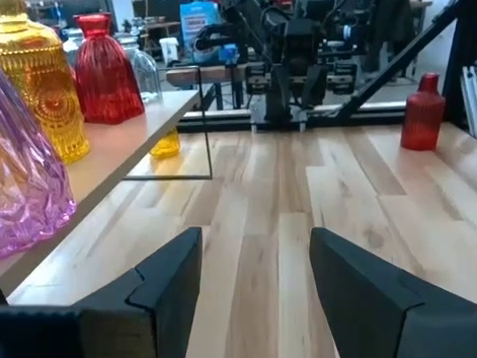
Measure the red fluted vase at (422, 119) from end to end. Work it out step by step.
True size ≈ 12.8 cm
Edge pixels: (418, 149), (430, 73)
Apparent size = √((430 - 418)² + (149 - 73)²) = 77 px
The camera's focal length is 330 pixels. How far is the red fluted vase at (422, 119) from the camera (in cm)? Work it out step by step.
Distance from the camera = focal length · true size / apparent size = 330 · 12.8 / 77 = 54.9 cm
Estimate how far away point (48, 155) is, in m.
0.170
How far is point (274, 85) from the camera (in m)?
0.555
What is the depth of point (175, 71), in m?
1.791
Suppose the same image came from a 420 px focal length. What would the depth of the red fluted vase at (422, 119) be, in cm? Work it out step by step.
Distance from the camera = focal length · true size / apparent size = 420 · 12.8 / 77 = 69.8 cm
